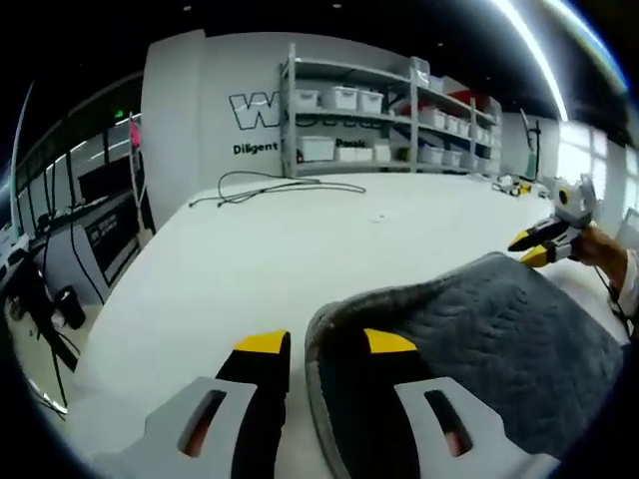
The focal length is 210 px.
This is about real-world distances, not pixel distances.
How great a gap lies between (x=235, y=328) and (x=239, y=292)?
5.3 cm

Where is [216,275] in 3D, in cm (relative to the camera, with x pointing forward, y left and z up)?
(23.9, 13.4, -4.7)

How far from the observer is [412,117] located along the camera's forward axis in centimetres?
209.3

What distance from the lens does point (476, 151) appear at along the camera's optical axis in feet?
10.753

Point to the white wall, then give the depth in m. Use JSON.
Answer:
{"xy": [215, 110], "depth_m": 1.895}

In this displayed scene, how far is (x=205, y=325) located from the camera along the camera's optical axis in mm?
164

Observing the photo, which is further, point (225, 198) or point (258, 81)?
point (258, 81)

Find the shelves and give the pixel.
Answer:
[384, 110]

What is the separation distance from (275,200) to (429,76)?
3.056m

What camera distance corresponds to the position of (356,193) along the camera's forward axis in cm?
61.0

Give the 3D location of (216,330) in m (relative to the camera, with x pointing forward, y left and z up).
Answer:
(0.160, 0.096, -0.083)

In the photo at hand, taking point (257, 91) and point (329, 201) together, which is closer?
point (329, 201)

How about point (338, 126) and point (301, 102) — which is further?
point (338, 126)

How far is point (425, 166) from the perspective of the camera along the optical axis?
251.8 cm

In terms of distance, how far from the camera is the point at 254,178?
94.17 inches

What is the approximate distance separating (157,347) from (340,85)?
2.977m

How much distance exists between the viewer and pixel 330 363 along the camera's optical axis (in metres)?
0.121

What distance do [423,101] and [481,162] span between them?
1.654 metres

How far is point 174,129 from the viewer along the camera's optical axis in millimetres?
1648
